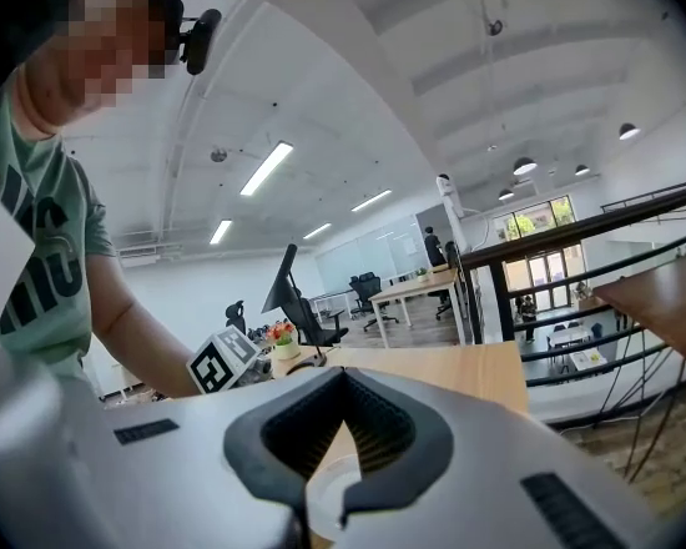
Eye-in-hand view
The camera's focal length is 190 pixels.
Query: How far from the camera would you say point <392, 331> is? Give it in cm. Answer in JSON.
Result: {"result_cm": 303.3}
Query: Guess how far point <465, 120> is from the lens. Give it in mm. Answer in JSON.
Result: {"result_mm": 2828}
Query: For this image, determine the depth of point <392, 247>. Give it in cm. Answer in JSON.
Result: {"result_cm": 563.4}
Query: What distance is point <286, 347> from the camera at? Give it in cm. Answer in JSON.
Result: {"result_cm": 91.1}
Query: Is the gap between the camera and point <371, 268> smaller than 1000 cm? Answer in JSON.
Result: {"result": true}
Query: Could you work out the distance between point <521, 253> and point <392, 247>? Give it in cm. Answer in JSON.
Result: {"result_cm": 506.9}
